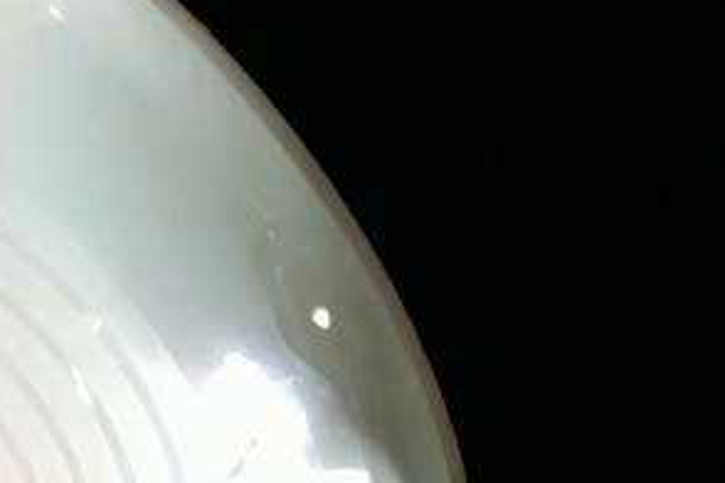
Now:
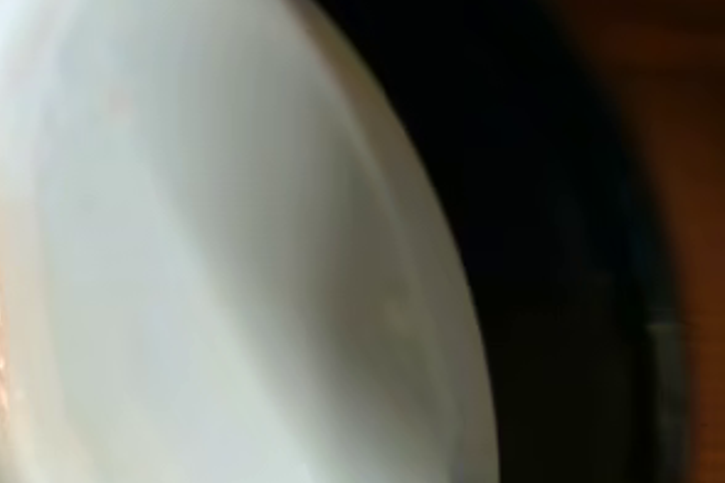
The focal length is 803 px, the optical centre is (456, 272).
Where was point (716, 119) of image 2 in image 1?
out of view
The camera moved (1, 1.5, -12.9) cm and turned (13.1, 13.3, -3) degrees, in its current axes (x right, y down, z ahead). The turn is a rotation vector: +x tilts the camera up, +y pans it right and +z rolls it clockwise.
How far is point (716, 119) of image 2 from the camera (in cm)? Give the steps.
Same point in image 1: out of view, so can't triangulate
Depth ≈ 23.0 cm
